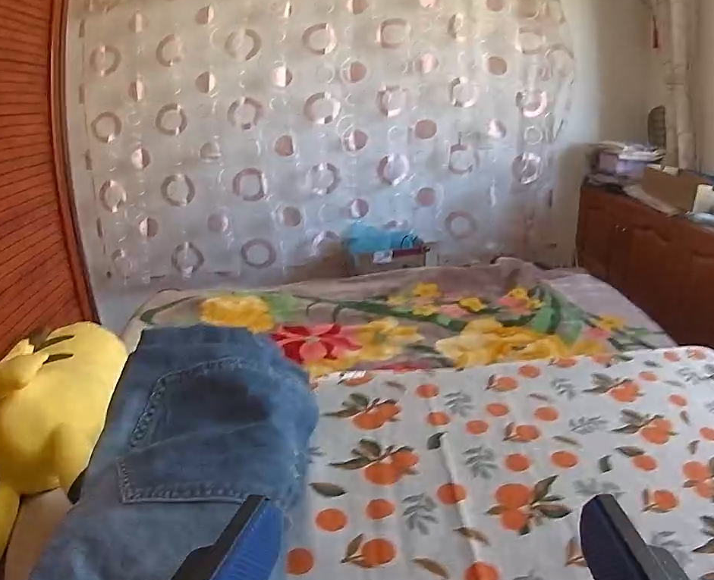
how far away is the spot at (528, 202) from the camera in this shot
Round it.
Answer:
206 cm
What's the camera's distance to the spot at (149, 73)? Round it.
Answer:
169 cm
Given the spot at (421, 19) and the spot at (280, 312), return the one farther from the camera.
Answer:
The spot at (421, 19)
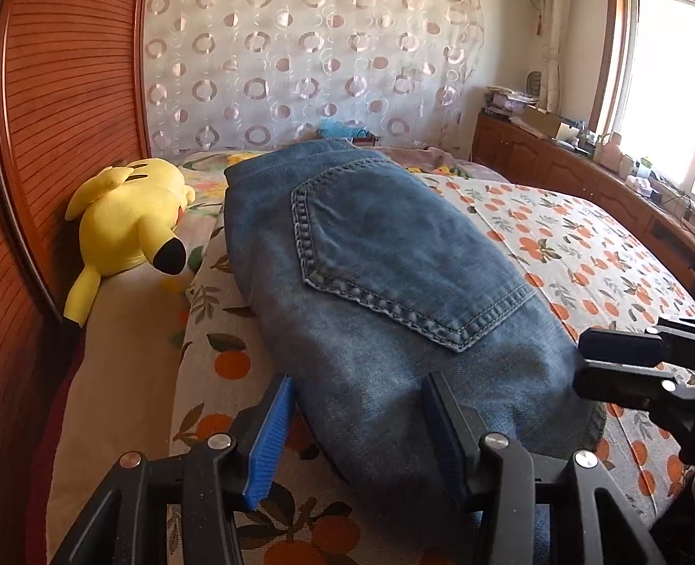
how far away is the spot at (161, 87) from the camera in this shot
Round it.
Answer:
136 cm
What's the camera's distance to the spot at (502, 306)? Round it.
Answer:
13 cm
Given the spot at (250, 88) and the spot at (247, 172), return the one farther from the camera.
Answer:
The spot at (250, 88)
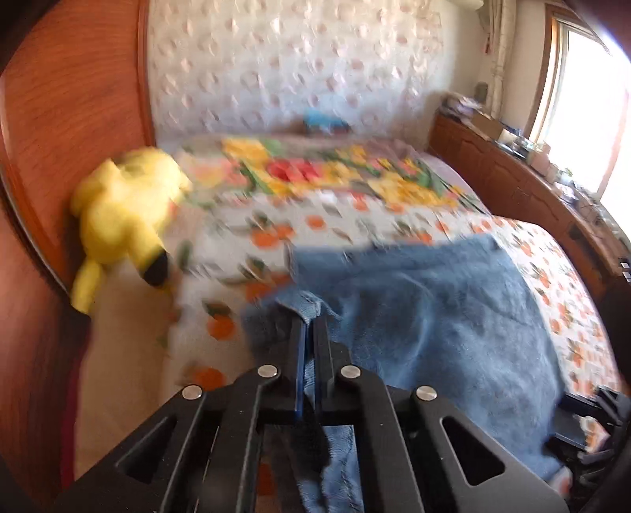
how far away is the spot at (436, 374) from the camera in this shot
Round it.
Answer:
11 cm
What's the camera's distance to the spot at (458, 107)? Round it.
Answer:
137 cm
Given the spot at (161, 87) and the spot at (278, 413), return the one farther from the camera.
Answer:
The spot at (161, 87)
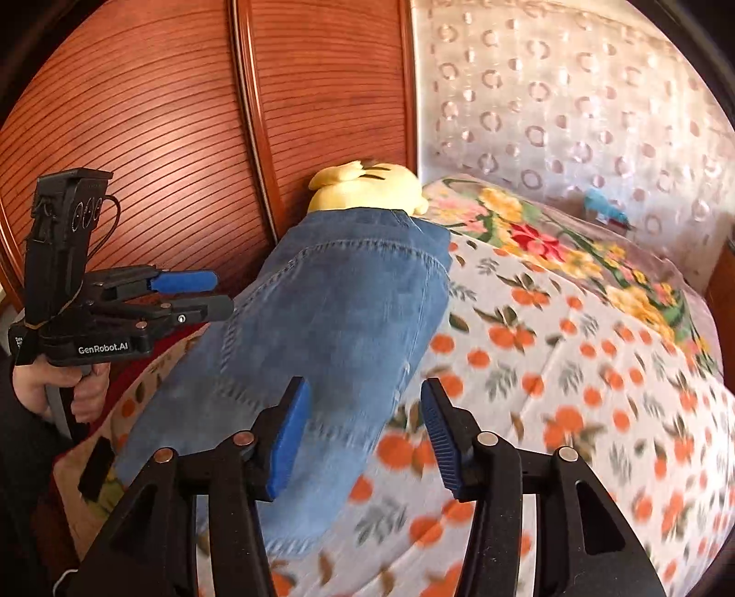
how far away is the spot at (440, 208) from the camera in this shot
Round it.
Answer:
90 cm
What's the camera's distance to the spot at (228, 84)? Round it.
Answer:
45 cm
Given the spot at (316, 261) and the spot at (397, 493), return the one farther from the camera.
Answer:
The spot at (316, 261)
